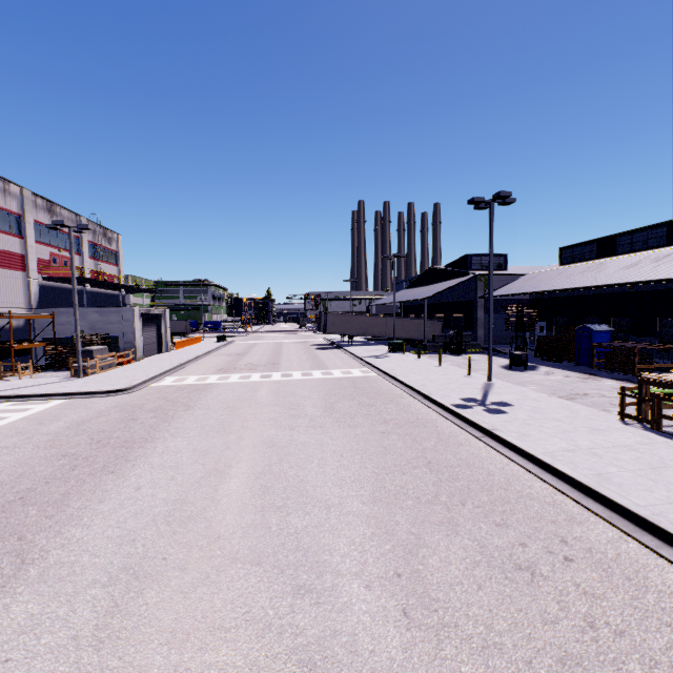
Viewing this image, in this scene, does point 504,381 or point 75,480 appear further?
point 504,381

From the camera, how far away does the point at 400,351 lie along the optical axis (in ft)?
110

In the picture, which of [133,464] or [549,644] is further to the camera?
[133,464]

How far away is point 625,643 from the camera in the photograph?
13.6 ft

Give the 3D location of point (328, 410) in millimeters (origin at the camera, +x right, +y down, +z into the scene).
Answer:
(-341, 3201, 14531)

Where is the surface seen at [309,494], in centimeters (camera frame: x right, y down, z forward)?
(-62, 364, 774)

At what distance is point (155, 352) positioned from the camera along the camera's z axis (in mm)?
35438

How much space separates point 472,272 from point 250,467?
34.3m

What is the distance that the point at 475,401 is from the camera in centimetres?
1461

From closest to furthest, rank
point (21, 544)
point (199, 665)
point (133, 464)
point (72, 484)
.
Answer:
1. point (199, 665)
2. point (21, 544)
3. point (72, 484)
4. point (133, 464)

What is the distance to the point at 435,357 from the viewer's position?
30656 millimetres

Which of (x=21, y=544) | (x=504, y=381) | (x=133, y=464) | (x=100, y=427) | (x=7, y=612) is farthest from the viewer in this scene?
(x=504, y=381)

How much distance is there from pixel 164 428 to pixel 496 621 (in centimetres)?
1181

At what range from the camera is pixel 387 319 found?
43.1 m

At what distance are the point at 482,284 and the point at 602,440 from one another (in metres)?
28.2

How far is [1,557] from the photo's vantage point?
5.87 m

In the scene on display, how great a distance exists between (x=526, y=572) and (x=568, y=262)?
38685 millimetres

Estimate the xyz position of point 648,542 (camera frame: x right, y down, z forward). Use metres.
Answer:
(5.42, 3.57, 5.85)

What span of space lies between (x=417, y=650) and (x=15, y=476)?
10650mm

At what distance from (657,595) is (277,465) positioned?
7.69m

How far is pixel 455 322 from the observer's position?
136ft

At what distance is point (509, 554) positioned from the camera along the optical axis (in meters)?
5.71
